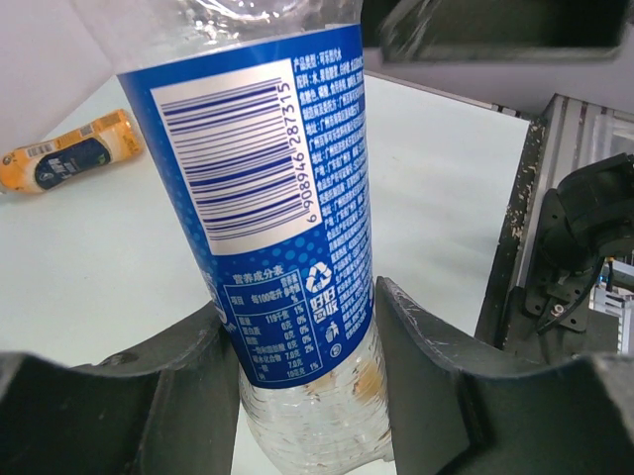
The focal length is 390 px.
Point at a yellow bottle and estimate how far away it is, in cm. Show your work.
Pixel: (34, 168)
Opposite edges: (59, 136), (74, 174)
Size in pixels = sqrt((74 - 59)**2 + (174 - 136)**2) = 41 px
Actual size ~ 5.3 cm
Distance = focal length * actual size / size in pixels = 390 * 5.3 / 41 = 50.4 cm
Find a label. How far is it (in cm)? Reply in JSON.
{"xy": [254, 129], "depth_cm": 7.3}
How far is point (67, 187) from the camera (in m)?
0.560
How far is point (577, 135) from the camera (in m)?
0.599
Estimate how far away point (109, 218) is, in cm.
53.3
